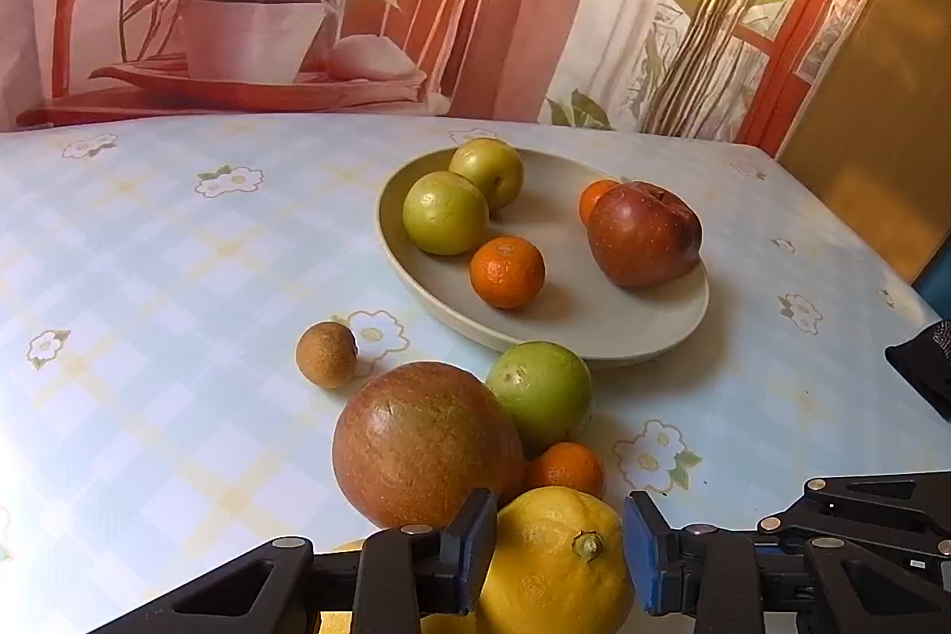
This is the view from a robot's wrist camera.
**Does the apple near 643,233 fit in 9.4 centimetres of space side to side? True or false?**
true

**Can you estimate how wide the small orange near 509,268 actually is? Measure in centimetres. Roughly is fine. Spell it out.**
four centimetres

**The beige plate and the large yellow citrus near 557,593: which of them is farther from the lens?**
the beige plate

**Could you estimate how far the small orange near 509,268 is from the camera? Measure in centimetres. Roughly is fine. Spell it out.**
twenty-eight centimetres

